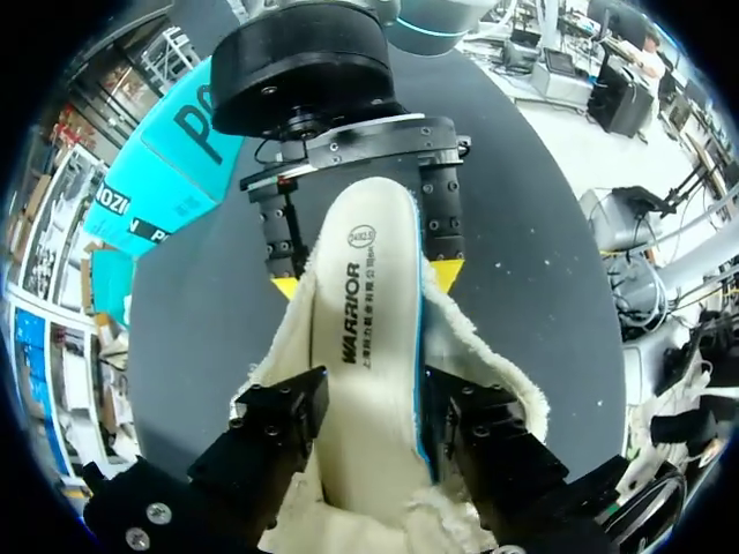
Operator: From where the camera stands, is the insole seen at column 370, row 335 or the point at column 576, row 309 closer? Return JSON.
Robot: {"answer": "insole seen at column 370, row 335"}
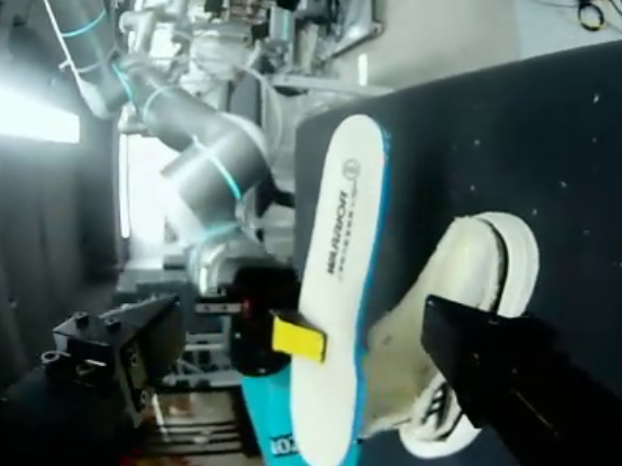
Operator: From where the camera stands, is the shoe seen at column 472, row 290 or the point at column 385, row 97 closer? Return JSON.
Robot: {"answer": "shoe seen at column 472, row 290"}
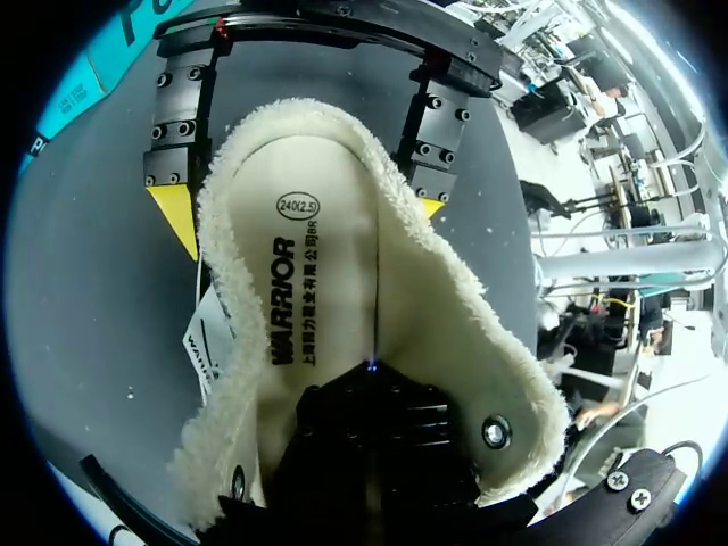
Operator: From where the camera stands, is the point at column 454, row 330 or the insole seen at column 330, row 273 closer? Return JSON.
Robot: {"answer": "point at column 454, row 330"}
